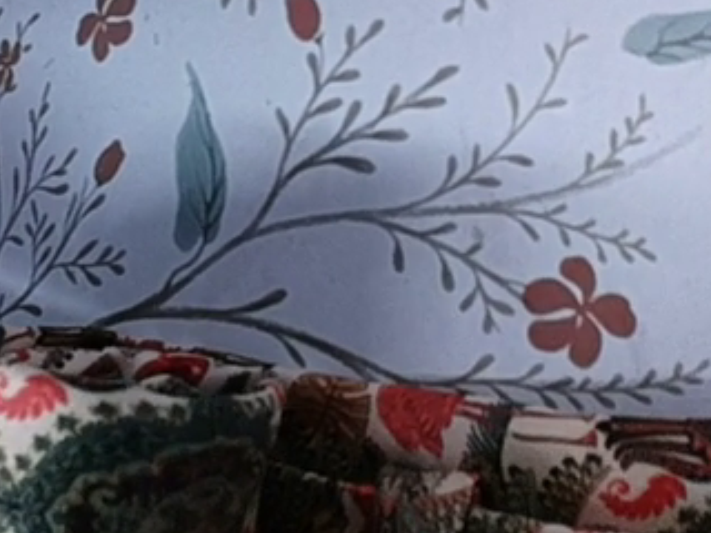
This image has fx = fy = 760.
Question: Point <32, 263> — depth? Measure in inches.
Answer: 5.9 inches

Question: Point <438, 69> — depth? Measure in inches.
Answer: 4.1 inches

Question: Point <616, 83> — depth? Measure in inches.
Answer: 3.6 inches

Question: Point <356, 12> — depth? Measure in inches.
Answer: 4.4 inches

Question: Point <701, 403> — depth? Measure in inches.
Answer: 3.4 inches

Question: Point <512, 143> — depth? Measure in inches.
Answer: 3.9 inches

